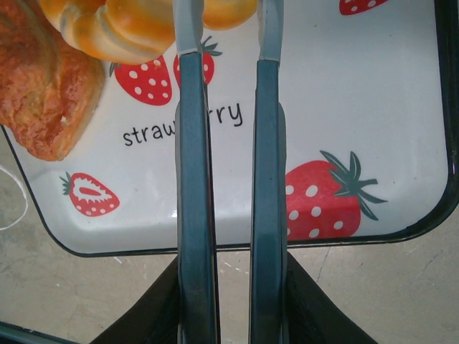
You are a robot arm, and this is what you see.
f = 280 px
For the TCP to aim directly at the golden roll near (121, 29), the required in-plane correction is 0.068 m to the left and 0.071 m up.
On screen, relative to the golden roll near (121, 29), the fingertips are lower.
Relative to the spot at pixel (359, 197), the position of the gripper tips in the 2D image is lower.
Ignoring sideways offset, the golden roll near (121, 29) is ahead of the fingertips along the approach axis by 0.118 m.
